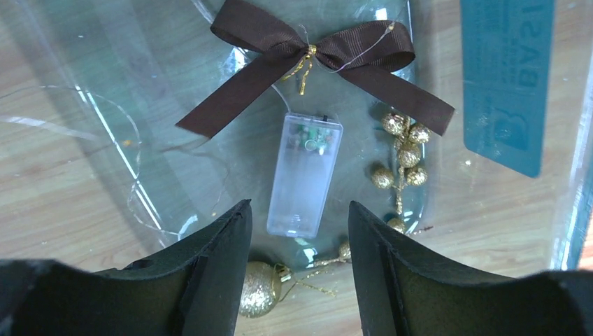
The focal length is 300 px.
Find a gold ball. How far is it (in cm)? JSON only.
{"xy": [262, 283], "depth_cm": 20.2}
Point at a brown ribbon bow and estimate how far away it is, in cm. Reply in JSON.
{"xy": [245, 26], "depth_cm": 14.5}
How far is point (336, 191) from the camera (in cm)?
20.6
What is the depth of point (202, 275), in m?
0.073
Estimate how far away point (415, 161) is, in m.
0.170
